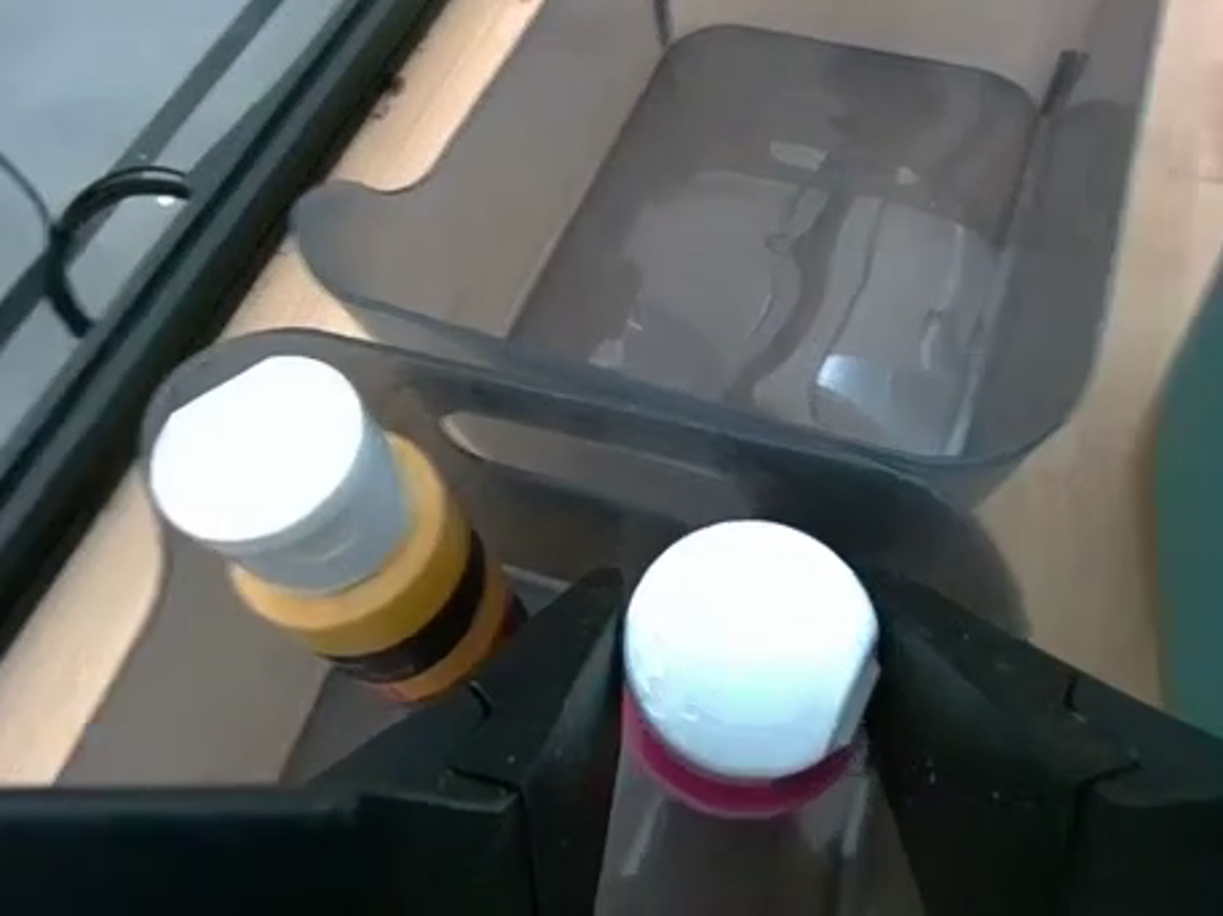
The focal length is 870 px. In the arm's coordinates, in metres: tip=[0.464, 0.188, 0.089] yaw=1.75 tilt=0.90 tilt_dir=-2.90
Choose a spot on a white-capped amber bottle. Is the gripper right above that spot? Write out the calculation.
White-capped amber bottle: at (322, 520)
Where the gripper would land: (729, 594)
Offset right in the picture ≈ -0.051 m
Offset up in the picture ≈ 0.007 m
Picture right, in the arm's axes = (cos(yaw), sin(yaw)) = (cos(1.75), sin(1.75)) = (-0.178, 0.984)
Picture up, in the arm's axes = (-sin(yaw), cos(yaw)) = (-0.984, -0.178)
Move = offset right × picture right + offset up × picture up = -0.051 × (-0.178, 0.984) + 0.007 × (-0.984, -0.178) = (0.002, -0.051) m
Goal = tip + move = (0.464, 0.188) + (0.002, -0.051) = (0.466, 0.137) m
Distance to move = √(0.002² + (-0.051)²) = 0.051 m
Lined up (within 0.02 m)? 0.051 ≥ 0.02, so no
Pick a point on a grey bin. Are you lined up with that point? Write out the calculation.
Grey bin: at (844, 247)
Where the gripper would land: (729, 594)
Offset right in the picture ≈ 0.037 m
Offset up in the picture ≈ 0.132 m
Picture right, in the arm's axes = (cos(yaw), sin(yaw)) = (cos(1.75), sin(1.75)) = (-0.178, 0.984)
Picture up, in the arm's axes = (-sin(yaw), cos(yaw)) = (-0.984, -0.178)
Move = offset right × picture right + offset up × picture up = 0.037 × (-0.178, 0.984) + 0.132 × (-0.984, -0.178) = (-0.136, 0.013) m
Goal = tip + move = (0.464, 0.188) + (-0.136, 0.013) = (0.328, 0.201) m
Distance to move = √((-0.136)² + 0.013²) = 0.137 m
Lined up (within 0.02 m)? 0.137 ≥ 0.02, so no
